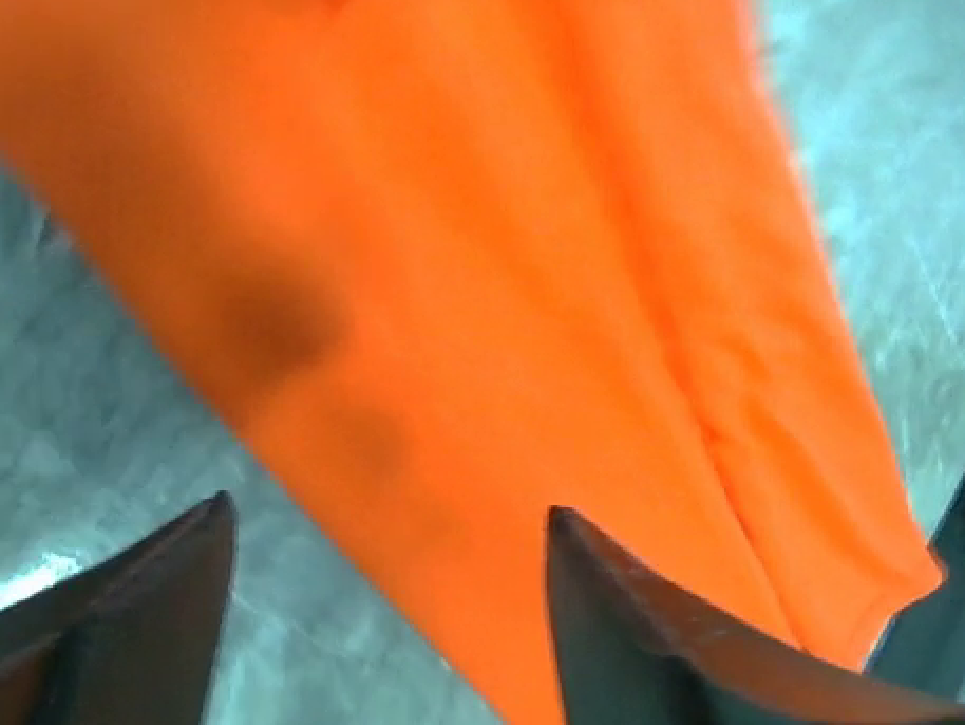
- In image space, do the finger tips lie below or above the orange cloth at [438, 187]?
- below
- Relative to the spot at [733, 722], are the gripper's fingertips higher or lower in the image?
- higher
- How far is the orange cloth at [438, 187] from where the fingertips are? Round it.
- 11 centimeters
